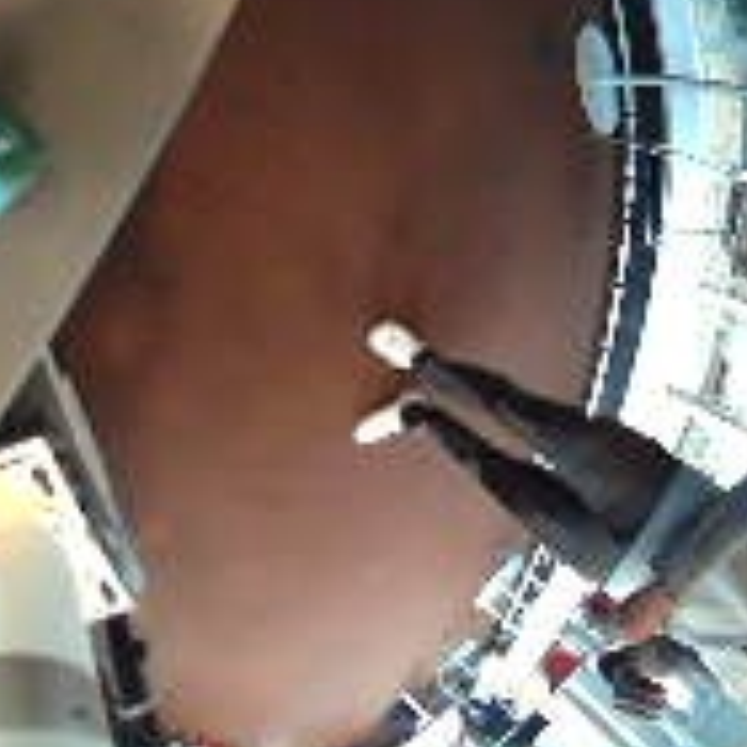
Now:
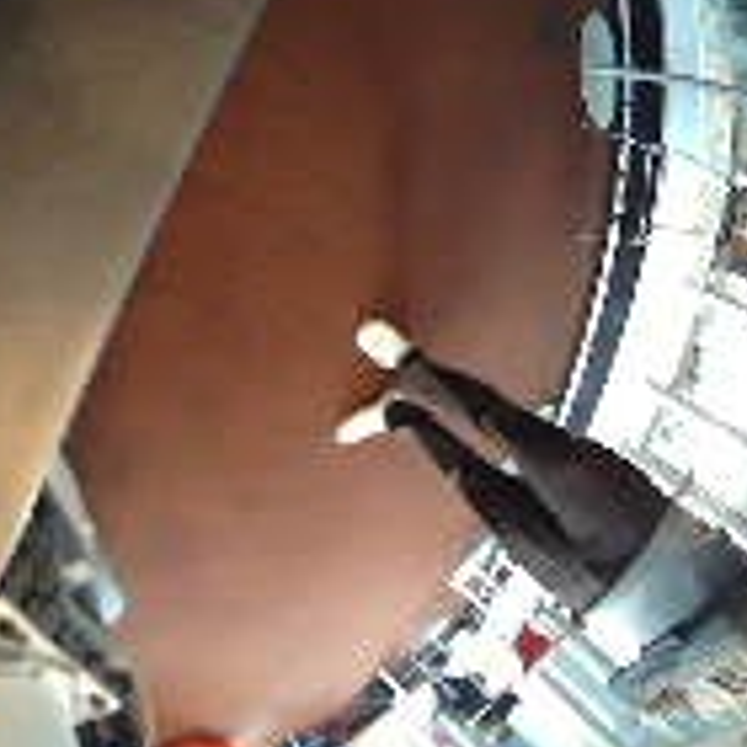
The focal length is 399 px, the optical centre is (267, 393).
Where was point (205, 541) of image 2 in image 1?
[225, 539]
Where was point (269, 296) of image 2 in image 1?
[284, 296]
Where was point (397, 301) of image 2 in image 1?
[408, 304]
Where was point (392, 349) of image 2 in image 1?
[405, 349]
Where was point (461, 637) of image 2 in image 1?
[488, 660]
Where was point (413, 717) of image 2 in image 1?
[438, 743]
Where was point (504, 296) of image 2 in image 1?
[516, 301]
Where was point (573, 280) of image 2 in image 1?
[587, 286]
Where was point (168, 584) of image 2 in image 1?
[189, 585]
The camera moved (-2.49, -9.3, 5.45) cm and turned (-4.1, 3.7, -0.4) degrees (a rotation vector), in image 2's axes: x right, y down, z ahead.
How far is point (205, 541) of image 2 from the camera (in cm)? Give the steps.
Match in image 1: (225, 539)
Lens distortion: small
Without the rotation = (225, 539) rotated by (4.1, -3.7, 0.4) degrees = (199, 508)
Disparity in y = 508 - 541 = -33 px
Pixels from centre = 508 - 393 = 115 px
Depth = (focal length · move down - pixels from centre · move ahead) / disparity = (399 · (-9.3) - 115 · 5.45) / (-33) = (-3710.7 - 626.75) / (-33) = -4337.45 / (-33) = 131.4 cm
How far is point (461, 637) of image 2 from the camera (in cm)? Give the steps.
Match in image 1: (488, 660)
Lens distortion: too large to triangulate
Depth by eye ≈ 396.6 cm
